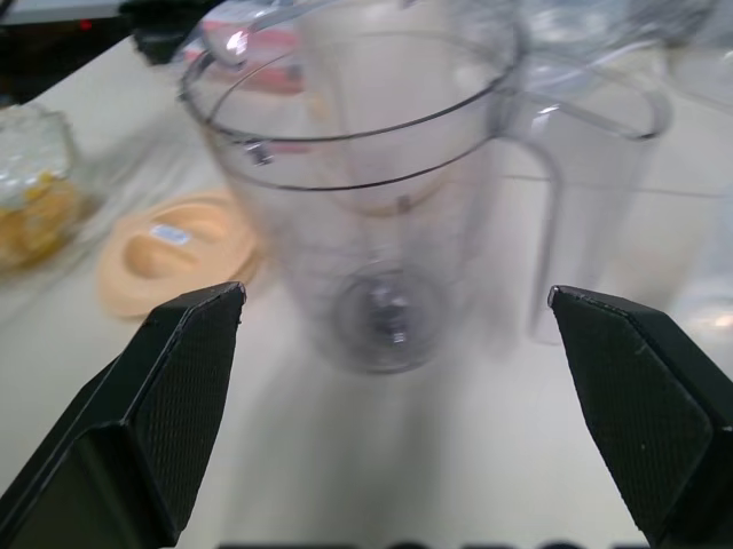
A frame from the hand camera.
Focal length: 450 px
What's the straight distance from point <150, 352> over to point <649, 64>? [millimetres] roughly 544 millimetres
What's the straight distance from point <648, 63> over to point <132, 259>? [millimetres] roughly 513 millimetres
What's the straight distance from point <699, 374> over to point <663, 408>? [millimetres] roughly 7 millimetres
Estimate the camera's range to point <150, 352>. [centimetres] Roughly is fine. roughly 7 centimetres
